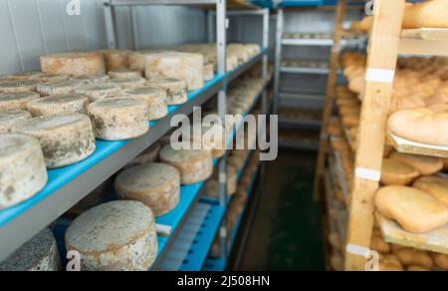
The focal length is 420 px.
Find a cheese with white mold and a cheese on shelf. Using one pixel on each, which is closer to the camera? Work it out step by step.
Cheese with white mold: at (61, 138), depth: about 65.7 cm
Cheese on shelf: at (114, 237), depth: about 81.9 cm
Comparison: 65.7 < 81.9
Closer: cheese with white mold
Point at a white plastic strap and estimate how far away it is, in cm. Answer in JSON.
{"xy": [379, 75], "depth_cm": 98.7}
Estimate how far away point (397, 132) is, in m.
0.962
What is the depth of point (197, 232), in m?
1.389
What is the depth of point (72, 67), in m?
0.988
